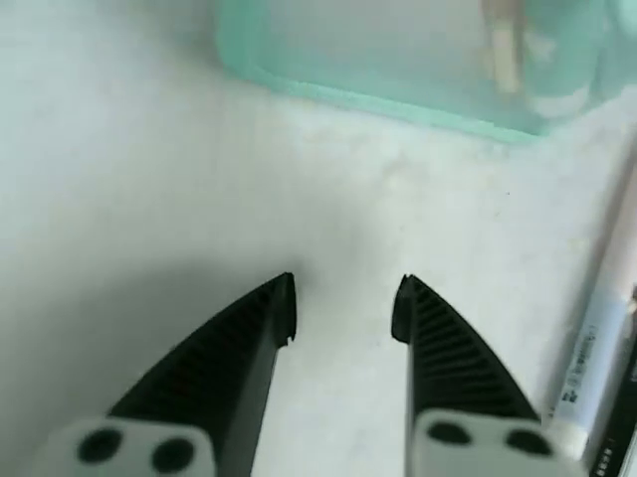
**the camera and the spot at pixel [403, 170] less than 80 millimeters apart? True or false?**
False

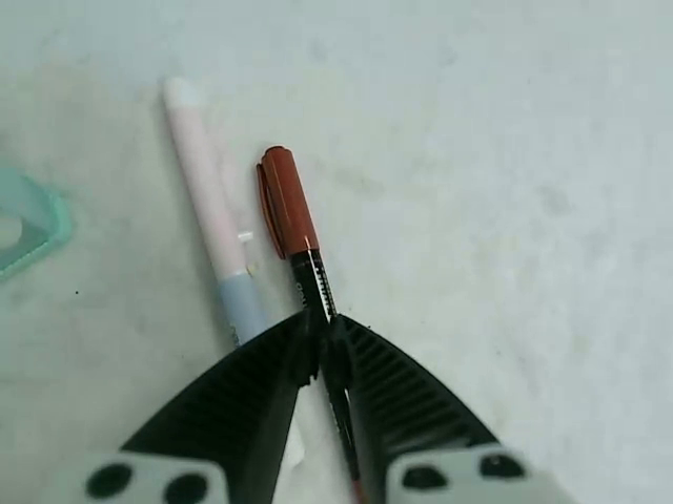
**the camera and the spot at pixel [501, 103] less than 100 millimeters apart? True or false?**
False

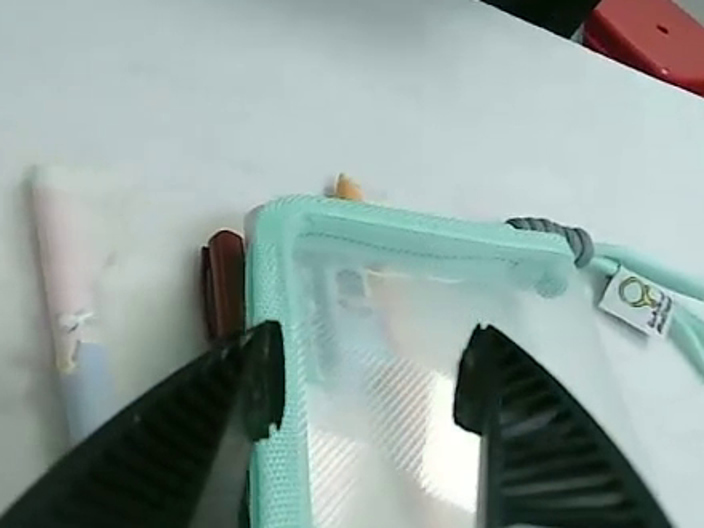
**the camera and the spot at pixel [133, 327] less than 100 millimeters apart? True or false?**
False

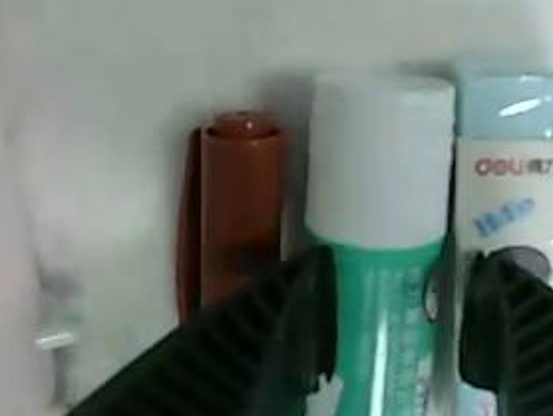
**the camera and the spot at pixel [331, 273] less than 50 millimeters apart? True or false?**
False

